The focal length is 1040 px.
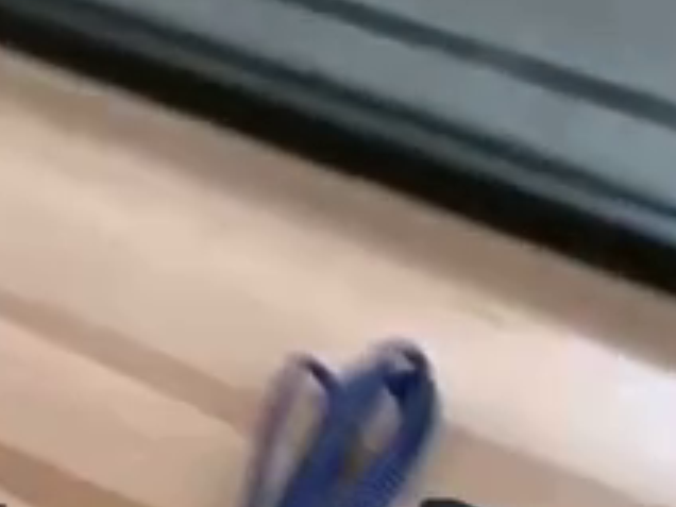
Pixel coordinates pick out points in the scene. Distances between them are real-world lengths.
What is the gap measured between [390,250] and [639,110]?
0.10 meters

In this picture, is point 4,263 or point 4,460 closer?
point 4,460

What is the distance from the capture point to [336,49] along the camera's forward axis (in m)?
0.37

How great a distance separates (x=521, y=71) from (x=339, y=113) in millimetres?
69

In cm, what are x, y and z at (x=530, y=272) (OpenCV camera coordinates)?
(5.3, 0.6, 31.0)

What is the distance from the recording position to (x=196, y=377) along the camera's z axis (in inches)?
10.49

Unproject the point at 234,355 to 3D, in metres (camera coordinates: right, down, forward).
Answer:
(-0.028, 0.027, 0.273)

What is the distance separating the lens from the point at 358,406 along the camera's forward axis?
26.6 cm

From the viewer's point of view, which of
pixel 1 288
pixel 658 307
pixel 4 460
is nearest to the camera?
pixel 4 460

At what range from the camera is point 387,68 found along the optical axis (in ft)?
1.19

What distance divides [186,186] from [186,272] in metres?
0.04

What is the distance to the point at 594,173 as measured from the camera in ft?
1.10

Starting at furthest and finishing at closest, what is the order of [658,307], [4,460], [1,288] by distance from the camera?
[658,307]
[1,288]
[4,460]

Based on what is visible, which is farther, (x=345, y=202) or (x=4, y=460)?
(x=345, y=202)

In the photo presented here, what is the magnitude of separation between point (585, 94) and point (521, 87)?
0.066 feet

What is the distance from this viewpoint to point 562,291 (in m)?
0.31

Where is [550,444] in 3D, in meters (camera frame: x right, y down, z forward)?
(0.051, 0.048, 0.269)

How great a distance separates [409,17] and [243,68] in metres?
0.07

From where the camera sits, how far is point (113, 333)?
272 millimetres

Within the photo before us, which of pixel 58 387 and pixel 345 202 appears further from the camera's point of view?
pixel 345 202

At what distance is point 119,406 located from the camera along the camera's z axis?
0.840 ft

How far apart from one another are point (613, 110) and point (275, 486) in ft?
0.59

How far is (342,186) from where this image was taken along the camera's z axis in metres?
0.33
